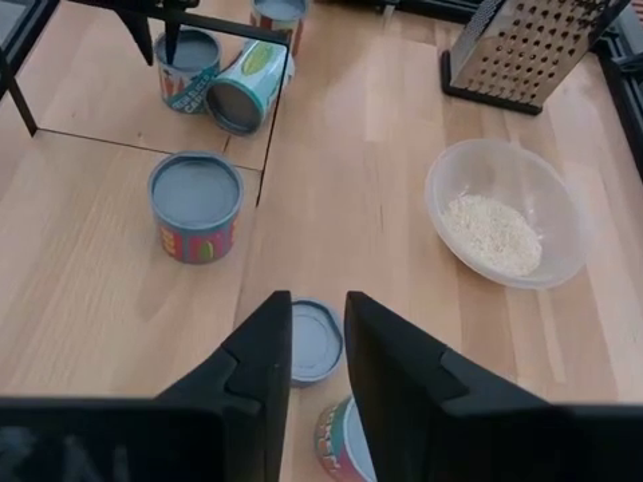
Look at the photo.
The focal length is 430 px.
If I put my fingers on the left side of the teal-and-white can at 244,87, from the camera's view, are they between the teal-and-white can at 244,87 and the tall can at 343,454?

No.

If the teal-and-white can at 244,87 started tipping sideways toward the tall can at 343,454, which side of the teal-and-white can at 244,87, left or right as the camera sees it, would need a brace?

Right.

